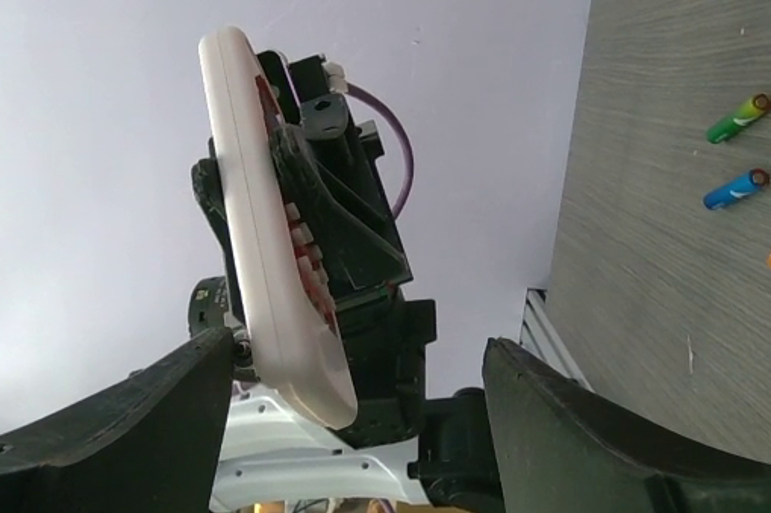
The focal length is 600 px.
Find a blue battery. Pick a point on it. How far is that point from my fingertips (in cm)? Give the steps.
Where the fingertips would meet: at (357, 345), depth ≈ 14.9 cm
Blue battery: at (755, 179), depth ≈ 29.5 cm
Ahead = object depth - fingertip depth = 29.5 - 14.9 = 14.6 cm
Right of the fingertips ≈ 19.7 cm
Down from the fingertips ≈ -6.5 cm
Distance = sqrt(ahead^2 + right^2 + down^2) = sqrt(14.6^2 + 19.7^2 + (-6.5)^2) = 25.4 cm
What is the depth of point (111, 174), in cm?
73.3
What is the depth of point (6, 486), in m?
0.06
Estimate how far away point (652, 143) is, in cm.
42.9
